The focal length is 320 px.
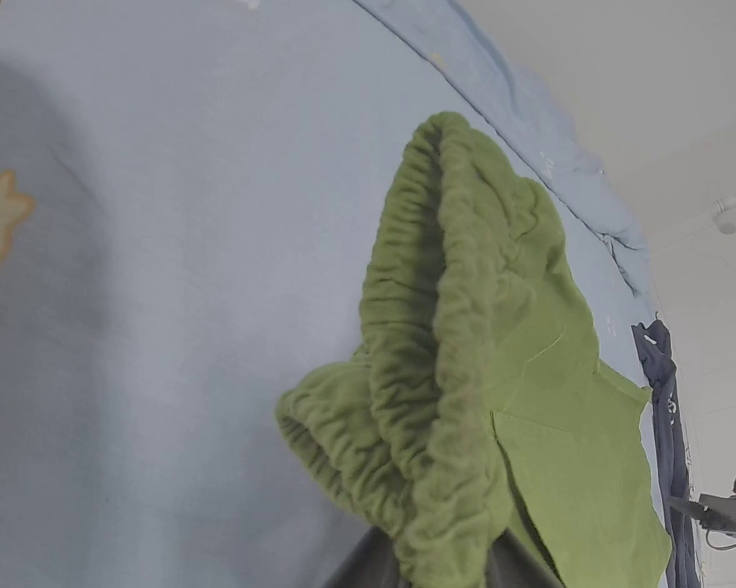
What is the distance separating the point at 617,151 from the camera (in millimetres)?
1284

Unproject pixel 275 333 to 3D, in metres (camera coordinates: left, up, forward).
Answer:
(0.036, -0.014, 0.124)

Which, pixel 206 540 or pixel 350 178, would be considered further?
pixel 350 178

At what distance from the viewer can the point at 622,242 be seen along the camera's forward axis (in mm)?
686

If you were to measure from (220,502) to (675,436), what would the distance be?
0.769 meters

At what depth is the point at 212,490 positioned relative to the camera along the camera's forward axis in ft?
0.286

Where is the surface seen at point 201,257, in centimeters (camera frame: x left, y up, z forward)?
(6.3, 1.5, 11.9)

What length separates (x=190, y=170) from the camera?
130 mm

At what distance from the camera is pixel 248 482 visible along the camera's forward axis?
9.4cm

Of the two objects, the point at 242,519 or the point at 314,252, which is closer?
the point at 242,519

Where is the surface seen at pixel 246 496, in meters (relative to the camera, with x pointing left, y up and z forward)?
(0.042, -0.063, 0.092)

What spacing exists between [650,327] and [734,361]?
0.411 meters

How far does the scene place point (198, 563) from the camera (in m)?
0.074

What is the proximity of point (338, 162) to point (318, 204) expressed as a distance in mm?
39

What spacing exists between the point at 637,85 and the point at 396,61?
1.498m

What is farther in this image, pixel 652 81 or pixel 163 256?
pixel 652 81

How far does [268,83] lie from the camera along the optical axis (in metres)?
0.180

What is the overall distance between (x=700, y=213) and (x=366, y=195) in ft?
4.939

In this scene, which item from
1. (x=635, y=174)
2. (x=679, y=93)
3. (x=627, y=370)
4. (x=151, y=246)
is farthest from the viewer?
(x=635, y=174)

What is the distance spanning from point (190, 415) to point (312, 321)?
5.9 cm

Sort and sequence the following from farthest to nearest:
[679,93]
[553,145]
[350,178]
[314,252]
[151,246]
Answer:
1. [679,93]
2. [553,145]
3. [350,178]
4. [314,252]
5. [151,246]

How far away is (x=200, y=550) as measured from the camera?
76mm

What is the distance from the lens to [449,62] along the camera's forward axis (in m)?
0.389
